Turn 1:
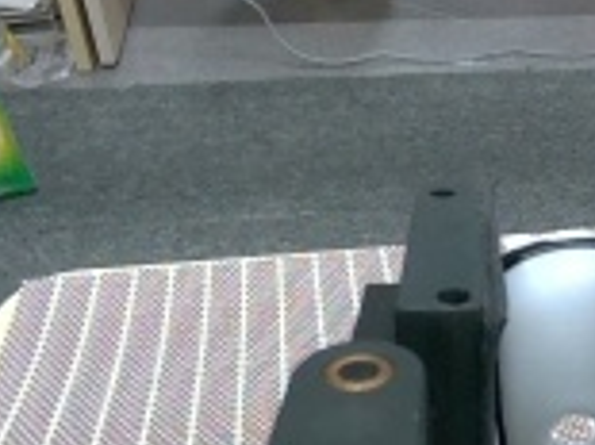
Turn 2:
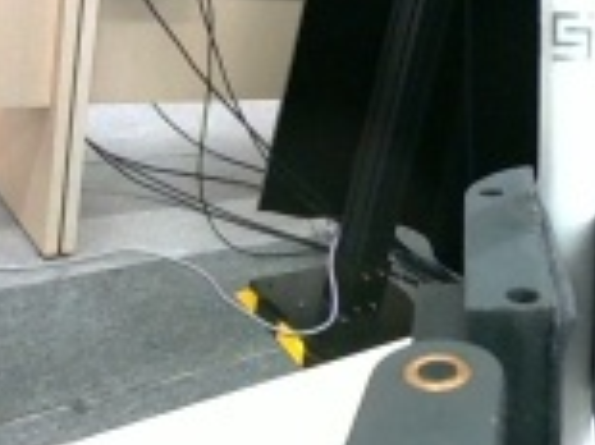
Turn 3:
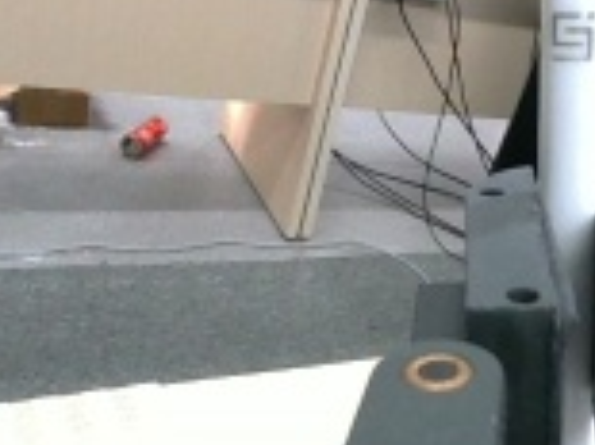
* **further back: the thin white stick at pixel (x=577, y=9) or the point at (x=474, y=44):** The point at (x=474, y=44)
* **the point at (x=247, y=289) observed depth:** 1741 millimetres
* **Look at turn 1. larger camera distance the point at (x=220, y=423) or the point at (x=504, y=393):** The point at (x=220, y=423)
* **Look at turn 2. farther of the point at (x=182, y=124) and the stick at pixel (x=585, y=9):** The point at (x=182, y=124)
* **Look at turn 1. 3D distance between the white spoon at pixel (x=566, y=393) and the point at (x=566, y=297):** 9 millimetres
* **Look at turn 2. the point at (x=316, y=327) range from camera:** 1667 millimetres
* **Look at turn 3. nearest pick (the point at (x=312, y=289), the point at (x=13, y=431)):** The point at (x=13, y=431)
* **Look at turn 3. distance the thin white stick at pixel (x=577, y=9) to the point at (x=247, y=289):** 1665 millimetres
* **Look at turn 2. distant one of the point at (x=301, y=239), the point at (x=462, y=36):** The point at (x=301, y=239)
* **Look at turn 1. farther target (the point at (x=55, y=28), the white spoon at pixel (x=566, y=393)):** The point at (x=55, y=28)
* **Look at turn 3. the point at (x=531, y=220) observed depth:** 98 millimetres
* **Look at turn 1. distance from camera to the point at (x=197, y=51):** 1662 millimetres
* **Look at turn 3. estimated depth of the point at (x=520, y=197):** 110 millimetres
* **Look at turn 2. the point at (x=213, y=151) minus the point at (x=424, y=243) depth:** 620 millimetres
